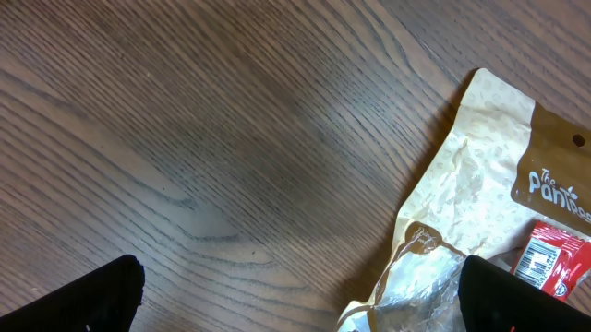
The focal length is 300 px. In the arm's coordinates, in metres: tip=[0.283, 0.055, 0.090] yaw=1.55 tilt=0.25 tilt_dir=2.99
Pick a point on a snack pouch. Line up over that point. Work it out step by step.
Snack pouch: at (480, 212)
Going straight down, the gripper lands at: (288, 187)
Offset right in the image ≈ 0.113 m
Offset up in the image ≈ -0.009 m
Image right, in the arm's axes = (cos(yaw), sin(yaw)) = (cos(1.55), sin(1.55)) = (0.021, 1.000)
Image up, in the arm's axes = (-sin(yaw), cos(yaw)) = (-1.000, 0.021)
Move = offset right * image right + offset up * image up = 0.113 * (0.021, 1.000) + (-0.009) * (-1.000, 0.021) = (0.011, 0.113) m
Goal = tip + move = (0.283, 0.055) + (0.011, 0.113) = (0.294, 0.168) m
Length of the move = sqrt(0.011^2 + 0.113^2) = 0.114 m
Lined up already (within 0.02 m)? 0.114 >= 0.02, so no
